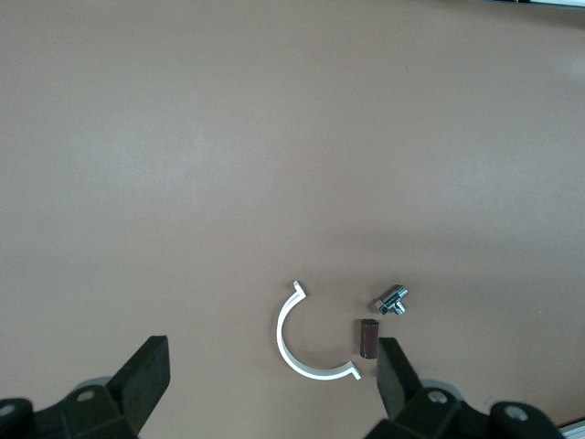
How far is the surface at column 131, row 139 from me, looking through this camera? Measure in millimeters. Tell me briefly.
Somewhere near 587 millimetres.
How far off is the metal fitting at column 390, row 302 from whoever took this picture? Measure in millimeters. Answer in a sentence.
It's roughly 597 millimetres from the lens.
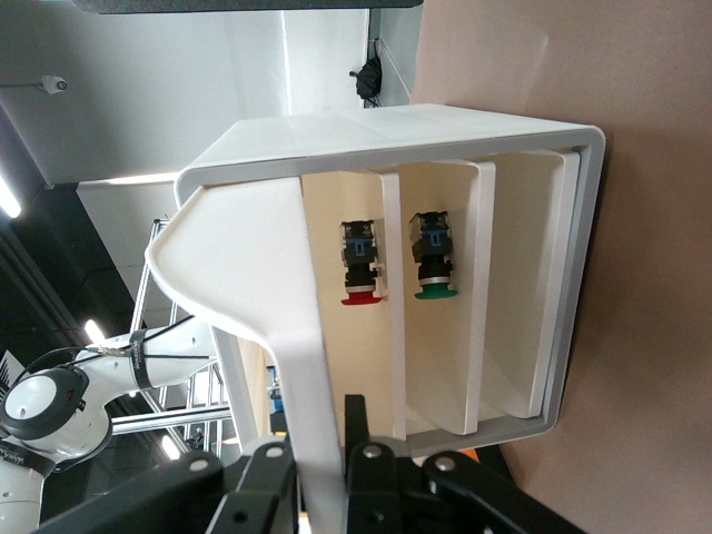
How far is the surface at column 544, row 51 from me, looking through this camera? Measure in millimeters. Tell me briefly.
Somewhere near 369 millimetres.
How far off is the lip at column 316, row 445 from whoever took this picture? Measure in millimeters. Answer in a sentence.
It's roughly 114 millimetres from the lens.
